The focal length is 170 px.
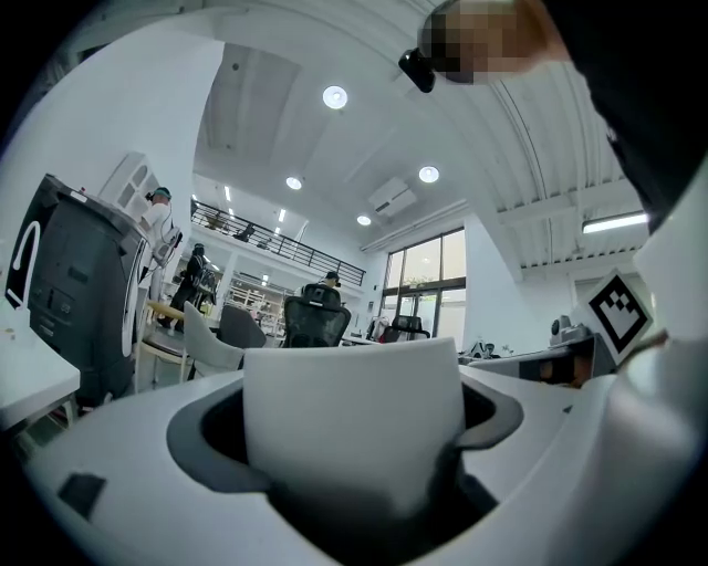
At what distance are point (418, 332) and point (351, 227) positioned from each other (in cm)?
612.4

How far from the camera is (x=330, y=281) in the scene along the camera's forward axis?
2.196m

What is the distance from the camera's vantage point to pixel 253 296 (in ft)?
17.355

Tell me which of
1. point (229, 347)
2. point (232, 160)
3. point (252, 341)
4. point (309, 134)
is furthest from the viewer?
point (232, 160)

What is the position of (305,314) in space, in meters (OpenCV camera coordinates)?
(-0.373, 0.229, 1.208)

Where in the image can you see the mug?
(354, 426)

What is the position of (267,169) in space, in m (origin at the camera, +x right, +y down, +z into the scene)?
(-3.250, -4.199, 5.005)

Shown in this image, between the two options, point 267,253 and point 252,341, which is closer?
point 252,341

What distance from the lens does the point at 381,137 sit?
355.3 cm

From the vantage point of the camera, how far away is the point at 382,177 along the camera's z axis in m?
4.650

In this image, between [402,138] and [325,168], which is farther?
[325,168]

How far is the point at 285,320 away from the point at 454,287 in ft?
13.956

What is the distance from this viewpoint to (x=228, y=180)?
4.726 metres

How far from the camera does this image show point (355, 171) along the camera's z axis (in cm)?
470.8

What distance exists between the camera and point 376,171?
453.9 centimetres

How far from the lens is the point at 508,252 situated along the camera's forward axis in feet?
6.595

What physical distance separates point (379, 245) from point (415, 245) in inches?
54.88

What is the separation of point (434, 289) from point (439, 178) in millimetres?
3218
